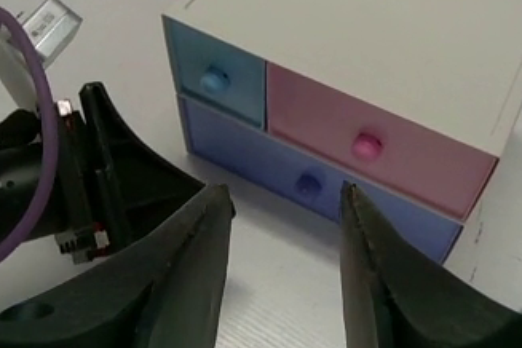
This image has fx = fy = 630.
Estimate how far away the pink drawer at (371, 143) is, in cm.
40.5
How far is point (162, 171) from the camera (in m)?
0.383
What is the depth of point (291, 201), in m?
0.510
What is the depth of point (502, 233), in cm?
50.4
